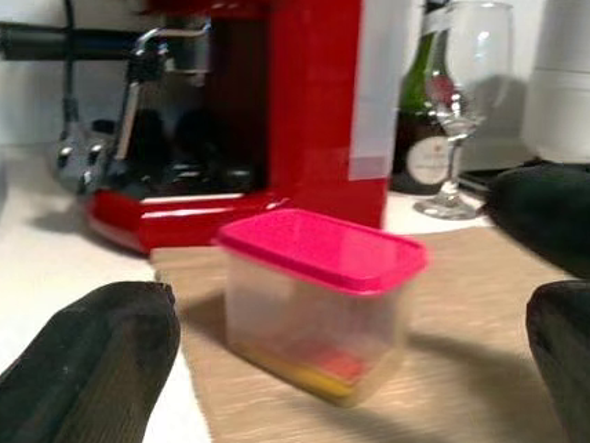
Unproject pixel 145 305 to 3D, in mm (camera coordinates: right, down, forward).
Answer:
(-23, 13, 87)

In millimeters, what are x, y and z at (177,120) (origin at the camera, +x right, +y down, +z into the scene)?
(-120, -102, 583)

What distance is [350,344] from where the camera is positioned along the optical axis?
0.25m

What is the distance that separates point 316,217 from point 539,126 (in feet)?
1.33

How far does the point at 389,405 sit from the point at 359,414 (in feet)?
0.05

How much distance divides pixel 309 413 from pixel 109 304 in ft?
0.61

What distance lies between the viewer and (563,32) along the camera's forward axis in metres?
0.57

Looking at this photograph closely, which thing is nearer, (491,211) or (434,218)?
(491,211)

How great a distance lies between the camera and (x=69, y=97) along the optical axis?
0.43 meters

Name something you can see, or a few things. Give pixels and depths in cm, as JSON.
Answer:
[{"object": "container", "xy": [319, 304], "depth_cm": 25.1}]

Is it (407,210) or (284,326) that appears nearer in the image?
(284,326)

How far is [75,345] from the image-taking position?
0.07 meters

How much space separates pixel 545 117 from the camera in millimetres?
602

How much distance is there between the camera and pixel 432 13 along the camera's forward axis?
601 millimetres

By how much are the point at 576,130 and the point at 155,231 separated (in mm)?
440

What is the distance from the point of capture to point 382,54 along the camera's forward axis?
45.6cm

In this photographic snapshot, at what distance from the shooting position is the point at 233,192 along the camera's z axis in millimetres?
447

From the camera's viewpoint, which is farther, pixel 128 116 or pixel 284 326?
pixel 128 116
